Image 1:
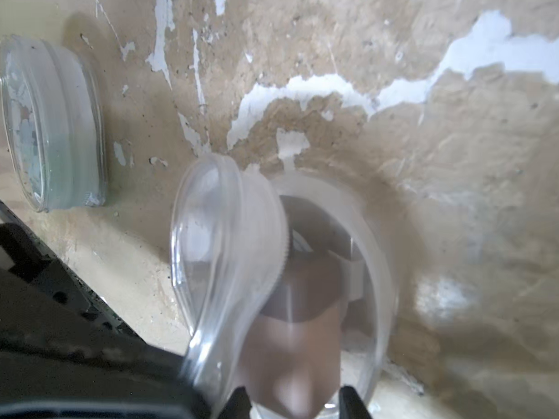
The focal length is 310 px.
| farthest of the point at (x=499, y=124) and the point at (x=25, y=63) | point at (x=25, y=63) |
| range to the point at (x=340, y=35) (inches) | 4.0 |
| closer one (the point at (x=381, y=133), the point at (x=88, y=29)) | point at (x=381, y=133) |
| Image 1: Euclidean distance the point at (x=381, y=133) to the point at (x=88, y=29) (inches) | 8.3 |
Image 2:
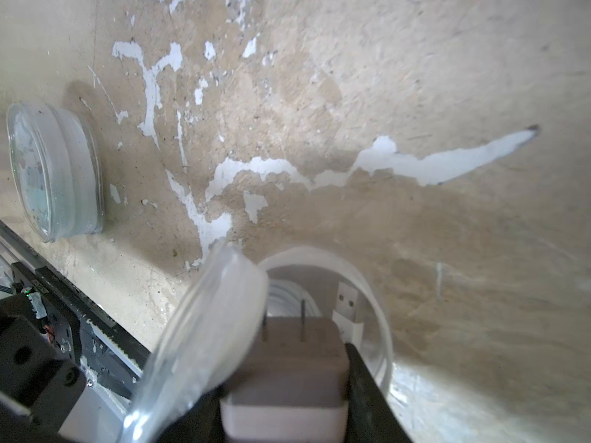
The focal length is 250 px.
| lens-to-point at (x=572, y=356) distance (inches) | 3.4 |
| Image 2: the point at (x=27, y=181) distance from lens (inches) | 7.3 |
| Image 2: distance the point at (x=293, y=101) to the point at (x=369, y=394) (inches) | 4.1 |
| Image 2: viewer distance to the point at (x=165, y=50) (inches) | 5.5 |
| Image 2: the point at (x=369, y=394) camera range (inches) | 2.7 |
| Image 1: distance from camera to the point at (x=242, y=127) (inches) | 5.3 |
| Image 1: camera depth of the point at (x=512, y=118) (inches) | 3.0 |
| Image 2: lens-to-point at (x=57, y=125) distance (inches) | 6.6 |
